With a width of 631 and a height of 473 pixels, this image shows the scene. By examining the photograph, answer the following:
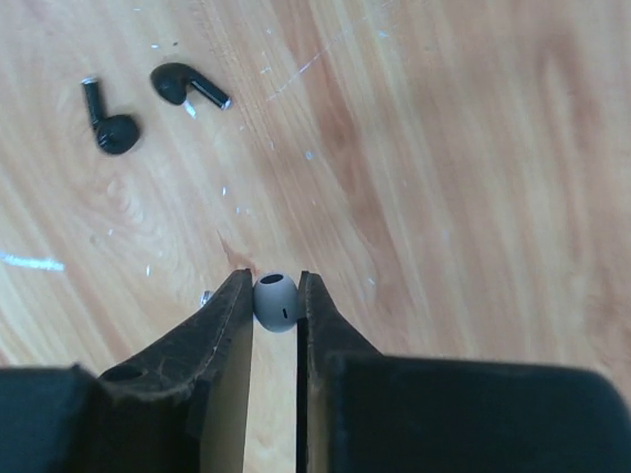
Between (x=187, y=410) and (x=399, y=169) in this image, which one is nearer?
(x=187, y=410)

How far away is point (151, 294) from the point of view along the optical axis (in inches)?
8.91

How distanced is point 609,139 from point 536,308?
0.287 ft

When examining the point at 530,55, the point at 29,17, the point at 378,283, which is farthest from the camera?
the point at 378,283

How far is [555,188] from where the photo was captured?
0.726ft

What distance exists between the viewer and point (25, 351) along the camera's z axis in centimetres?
23.3

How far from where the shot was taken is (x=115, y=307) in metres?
0.23

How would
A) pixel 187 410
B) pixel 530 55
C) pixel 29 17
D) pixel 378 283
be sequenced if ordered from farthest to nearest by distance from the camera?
pixel 378 283
pixel 530 55
pixel 29 17
pixel 187 410

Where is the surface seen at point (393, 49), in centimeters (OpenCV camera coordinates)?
(3.1, -7.6, 19.1)

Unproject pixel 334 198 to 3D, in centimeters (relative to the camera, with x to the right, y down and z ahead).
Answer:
(0.8, -1.7, 21.5)

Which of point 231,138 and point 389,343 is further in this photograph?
point 389,343

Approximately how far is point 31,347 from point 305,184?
0.534 ft

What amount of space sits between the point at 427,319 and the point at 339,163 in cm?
9.4

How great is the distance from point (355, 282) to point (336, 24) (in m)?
0.12

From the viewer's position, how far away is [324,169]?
209 mm

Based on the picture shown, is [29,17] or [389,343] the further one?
[389,343]

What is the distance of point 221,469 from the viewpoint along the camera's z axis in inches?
3.13

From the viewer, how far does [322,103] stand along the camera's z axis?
0.20 meters

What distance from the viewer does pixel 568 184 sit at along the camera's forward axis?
0.724 feet

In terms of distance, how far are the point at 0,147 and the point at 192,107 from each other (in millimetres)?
85

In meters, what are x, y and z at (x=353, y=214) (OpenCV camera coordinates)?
(0.017, -0.010, 0.218)

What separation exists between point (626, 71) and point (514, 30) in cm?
5.3

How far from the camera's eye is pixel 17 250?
21.2cm
